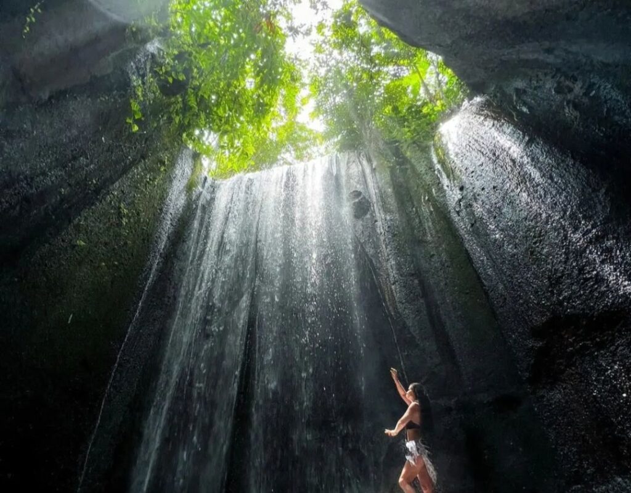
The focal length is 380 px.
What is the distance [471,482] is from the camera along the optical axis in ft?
13.6

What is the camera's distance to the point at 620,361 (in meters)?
2.93

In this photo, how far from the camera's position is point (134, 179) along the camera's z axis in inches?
229

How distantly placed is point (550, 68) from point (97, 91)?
5.56 metres

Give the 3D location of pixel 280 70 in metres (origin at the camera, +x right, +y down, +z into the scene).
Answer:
(-0.76, -3.81, 8.22)

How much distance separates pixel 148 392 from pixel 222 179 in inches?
232

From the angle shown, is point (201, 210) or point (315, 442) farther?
point (201, 210)

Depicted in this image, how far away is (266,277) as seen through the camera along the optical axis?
7.00m

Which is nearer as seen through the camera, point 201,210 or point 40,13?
point 40,13

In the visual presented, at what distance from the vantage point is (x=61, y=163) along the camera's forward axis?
436cm

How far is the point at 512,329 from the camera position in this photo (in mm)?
4195

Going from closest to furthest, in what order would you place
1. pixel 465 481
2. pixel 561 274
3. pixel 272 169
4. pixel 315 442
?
pixel 561 274
pixel 465 481
pixel 315 442
pixel 272 169

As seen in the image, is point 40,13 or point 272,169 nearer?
point 40,13

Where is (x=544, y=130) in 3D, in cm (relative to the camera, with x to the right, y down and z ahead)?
(255, -129, 422)

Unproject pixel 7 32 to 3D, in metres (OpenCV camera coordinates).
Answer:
(-3.08, -2.14, 3.79)

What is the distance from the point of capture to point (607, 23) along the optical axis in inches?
143

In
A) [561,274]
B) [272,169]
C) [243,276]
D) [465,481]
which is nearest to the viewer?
[561,274]

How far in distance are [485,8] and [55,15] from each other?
4967 mm

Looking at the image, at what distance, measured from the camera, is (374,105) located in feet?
33.2

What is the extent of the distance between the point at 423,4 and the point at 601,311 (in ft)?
14.8

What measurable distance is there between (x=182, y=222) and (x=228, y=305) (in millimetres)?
1903

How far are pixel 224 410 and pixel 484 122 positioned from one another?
5.64 metres

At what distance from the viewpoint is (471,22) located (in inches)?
194
